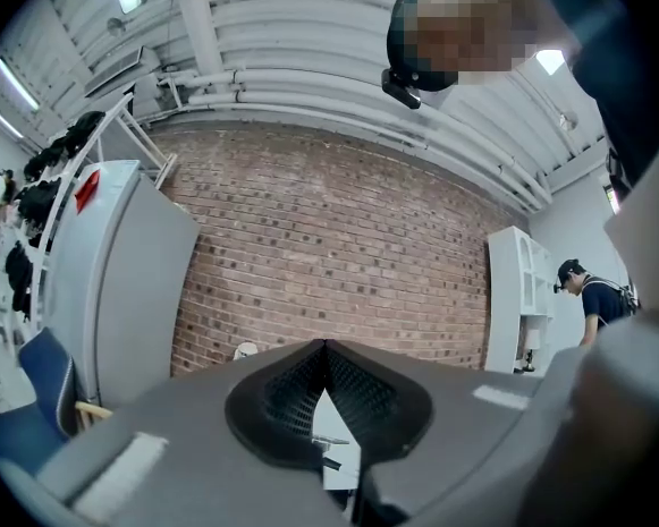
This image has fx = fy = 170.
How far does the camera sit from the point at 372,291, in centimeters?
95.8
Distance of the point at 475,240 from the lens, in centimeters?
117.5
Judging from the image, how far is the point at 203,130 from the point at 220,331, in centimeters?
156.0
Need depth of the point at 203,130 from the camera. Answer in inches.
39.0
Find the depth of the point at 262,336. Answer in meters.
0.821
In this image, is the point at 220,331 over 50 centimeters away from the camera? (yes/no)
yes
